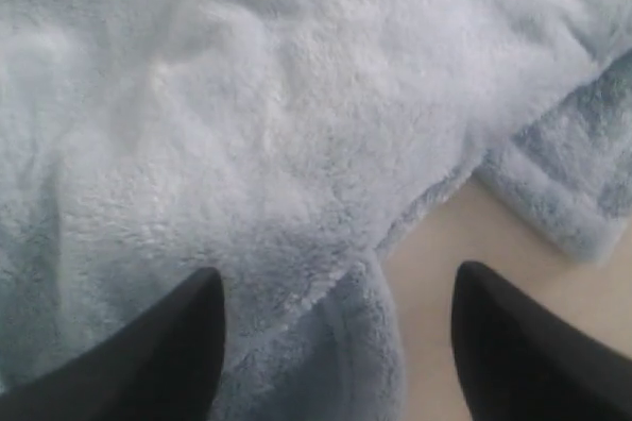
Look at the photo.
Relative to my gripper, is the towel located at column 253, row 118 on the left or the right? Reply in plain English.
Relative to the end effector, the towel located at column 253, row 118 falls on the left.
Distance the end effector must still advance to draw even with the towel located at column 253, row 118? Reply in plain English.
The forward distance from the fingertips along the approach axis to the towel located at column 253, row 118 is 48 millimeters.
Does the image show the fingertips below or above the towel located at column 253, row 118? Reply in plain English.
In the image, the fingertips are below the towel located at column 253, row 118.
